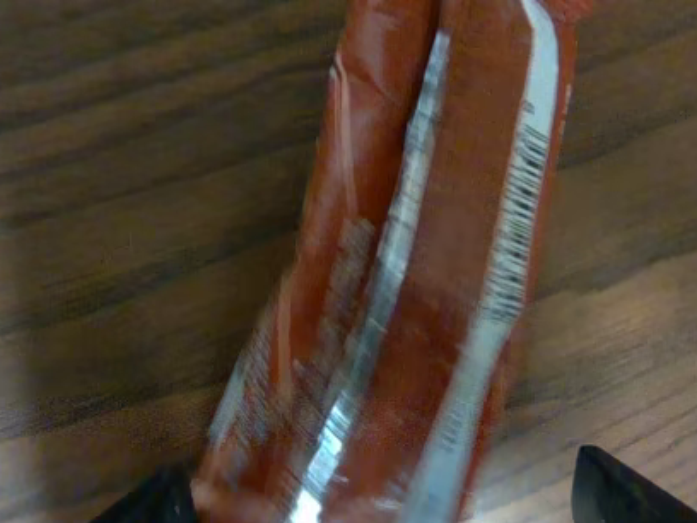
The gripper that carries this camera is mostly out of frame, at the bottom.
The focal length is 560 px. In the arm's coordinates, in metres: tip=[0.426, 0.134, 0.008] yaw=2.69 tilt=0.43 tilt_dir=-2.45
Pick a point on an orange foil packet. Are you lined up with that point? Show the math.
Orange foil packet: pixel (361, 407)
Spot straight below the gripper: (368, 509)
Error right in the image ≈ -0.001 m
Error up in the image ≈ 0.018 m
Image right, in the arm's axes = (cos(yaw), sin(yaw)) = (cos(2.69), sin(2.69)) = (-0.900, 0.436)
Image up, in the arm's axes = (-sin(yaw), cos(yaw)) = (-0.436, -0.900)
Move = error right × image right + error up × image up = -0.001 × (-0.900, 0.436) + 0.018 × (-0.436, -0.900) = (-0.007, -0.017) m
Target = tip + move = (0.426, 0.134) + (-0.007, -0.017) = (0.419, 0.117) m
Length of the move = √((-0.007)² + (-0.017)²) = 0.018 m
Lined up (within 0.02 m)? 0.018 < 0.02, so yes
